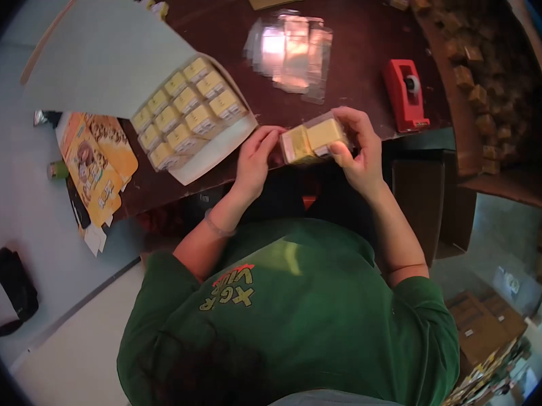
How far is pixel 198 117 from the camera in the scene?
33.8cm

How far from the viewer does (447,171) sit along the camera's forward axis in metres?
0.531

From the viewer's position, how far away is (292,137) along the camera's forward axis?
277mm

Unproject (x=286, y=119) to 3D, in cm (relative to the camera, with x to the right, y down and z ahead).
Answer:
(3.2, -16.9, 39.8)

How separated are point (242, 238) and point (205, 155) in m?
0.203

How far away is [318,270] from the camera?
0.850 ft

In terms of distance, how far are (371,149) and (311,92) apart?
0.678 feet

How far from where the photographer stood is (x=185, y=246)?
0.357 m

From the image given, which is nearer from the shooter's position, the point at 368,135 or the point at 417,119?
the point at 368,135

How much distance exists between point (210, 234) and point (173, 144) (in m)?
0.184

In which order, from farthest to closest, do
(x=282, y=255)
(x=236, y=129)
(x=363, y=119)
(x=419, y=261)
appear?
(x=236, y=129)
(x=419, y=261)
(x=282, y=255)
(x=363, y=119)

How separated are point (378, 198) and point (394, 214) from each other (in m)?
0.049

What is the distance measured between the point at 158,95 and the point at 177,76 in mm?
54

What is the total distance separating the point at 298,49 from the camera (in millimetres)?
349

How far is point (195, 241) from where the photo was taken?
0.357 metres

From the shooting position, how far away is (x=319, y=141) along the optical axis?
0.258 meters

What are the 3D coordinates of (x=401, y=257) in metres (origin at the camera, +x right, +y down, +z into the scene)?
(0.238, 0.103, 0.319)

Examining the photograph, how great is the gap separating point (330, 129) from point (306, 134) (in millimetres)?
35

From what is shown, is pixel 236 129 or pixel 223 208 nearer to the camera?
pixel 223 208

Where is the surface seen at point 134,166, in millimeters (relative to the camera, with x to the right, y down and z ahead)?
(-364, -95, 461)

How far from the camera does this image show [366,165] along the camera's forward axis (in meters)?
0.252

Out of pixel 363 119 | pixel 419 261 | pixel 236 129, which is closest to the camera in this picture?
pixel 363 119
